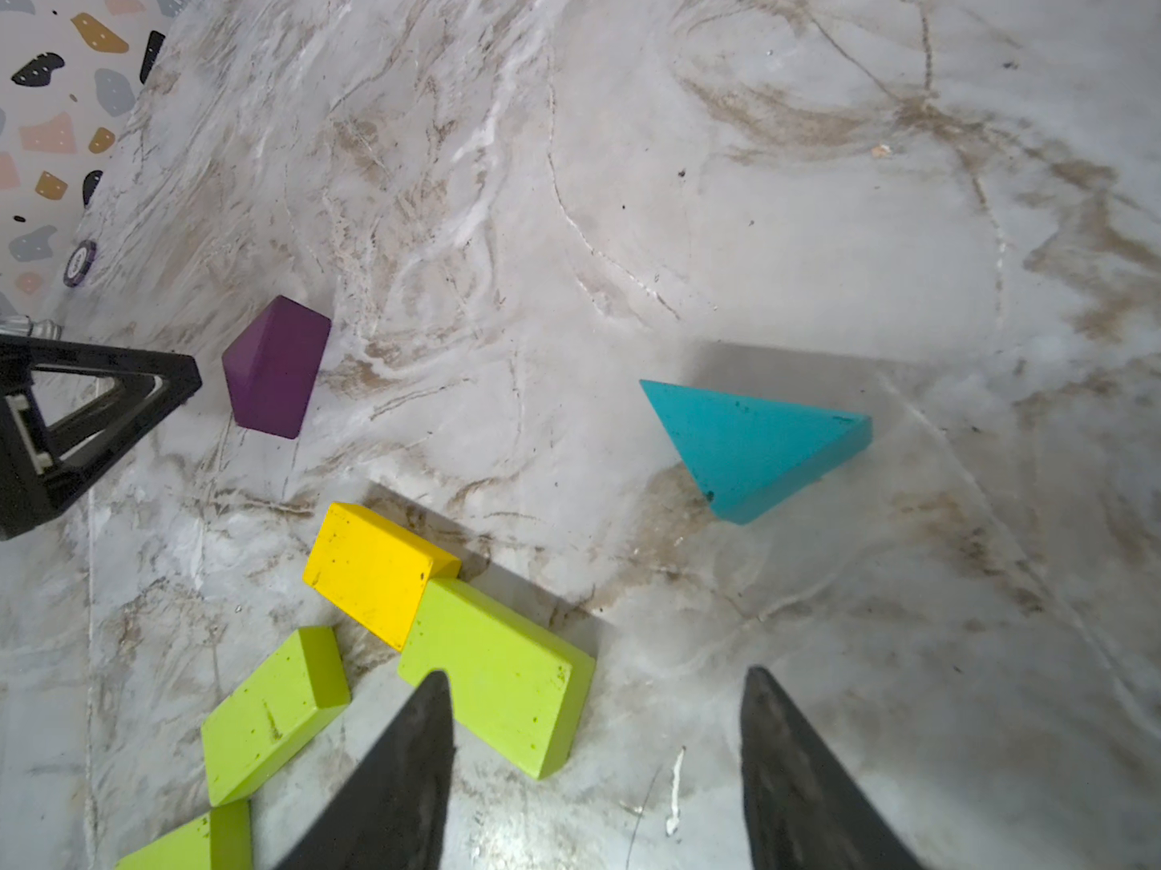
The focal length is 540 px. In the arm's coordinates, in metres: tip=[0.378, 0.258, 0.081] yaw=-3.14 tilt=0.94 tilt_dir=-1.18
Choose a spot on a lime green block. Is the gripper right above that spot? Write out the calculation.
Lime green block: pixel (520, 674)
Going straight down, the gripper lands at: (705, 675)
Offset right in the picture ≈ -0.050 m
Offset up in the picture ≈ -0.001 m
Picture right, in the arm's axes = (cos(yaw), sin(yaw)) = (cos(-3.14), sin(-3.14)) = (-1.000, -0.002)
Picture up, in the arm's axes = (-sin(yaw), cos(yaw)) = (0.002, -1.000)
Move = offset right * picture right + offset up * picture up = -0.050 * (-1.000, -0.002) + (-0.001) * (0.002, -1.000) = (0.050, 0.001) m
Target = tip + move = (0.378, 0.258) + (0.050, 0.001) = (0.428, 0.259) m
Length of the move = sqrt(0.050^2 + 0.001^2) = 0.050 m
Lined up (within 0.02 m)? 0.050 >= 0.02, so no
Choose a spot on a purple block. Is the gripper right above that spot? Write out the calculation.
Purple block: pixel (274, 353)
Going straight down, the gripper lands at: (705, 675)
Offset right in the picture ≈ -0.181 m
Offset up in the picture ≈ 0.115 m
Picture right, in the arm's axes = (cos(yaw), sin(yaw)) = (cos(-3.14), sin(-3.14)) = (-1.000, -0.002)
Picture up, in the arm's axes = (-sin(yaw), cos(yaw)) = (0.002, -1.000)
Move = offset right * picture right + offset up * picture up = -0.181 * (-1.000, -0.002) + 0.115 * (0.002, -1.000) = (0.181, -0.115) m
Target = tip + move = (0.378, 0.258) + (0.181, -0.115) = (0.559, 0.143) m
Length of the move = sqrt(0.181^2 + (-0.115)^2) = 0.214 m
Lined up (within 0.02 m)? 0.214 >= 0.02, so no
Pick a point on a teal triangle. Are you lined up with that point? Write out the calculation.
Teal triangle: pixel (755, 447)
Going straight down, the gripper lands at: (705, 675)
Offset right in the picture ≈ 0.024 m
Offset up in the picture ≈ 0.049 m
Picture right, in the arm's axes = (cos(yaw), sin(yaw)) = (cos(-3.14), sin(-3.14)) = (-1.000, -0.002)
Picture up, in the arm's axes = (-sin(yaw), cos(yaw)) = (0.002, -1.000)
Move = offset right * picture right + offset up * picture up = 0.024 * (-1.000, -0.002) + 0.049 * (0.002, -1.000) = (-0.024, -0.049) m
Target = tip + move = (0.378, 0.258) + (-0.024, -0.049) = (0.354, 0.209) m
Length of the move = sqrt((-0.024)^2 + (-0.049)^2) = 0.055 m
Lined up (within 0.02 m)? 0.055 >= 0.02, so no
